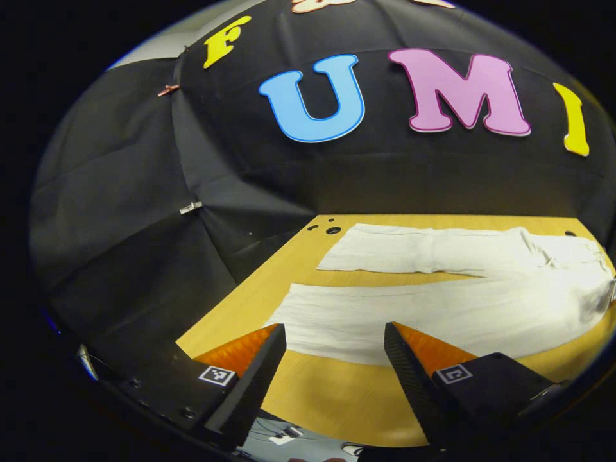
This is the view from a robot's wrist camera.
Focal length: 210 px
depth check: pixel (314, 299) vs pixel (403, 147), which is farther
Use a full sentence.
Between pixel (314, 299) and pixel (403, 147), the one lying at greater depth is pixel (403, 147).

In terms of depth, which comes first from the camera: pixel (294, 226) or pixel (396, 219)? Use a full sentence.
In the comparison between pixel (294, 226) and pixel (396, 219), the closer to the camera is pixel (396, 219).

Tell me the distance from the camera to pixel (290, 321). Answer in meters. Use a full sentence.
The image puts pixel (290, 321) at a depth of 0.346 m.

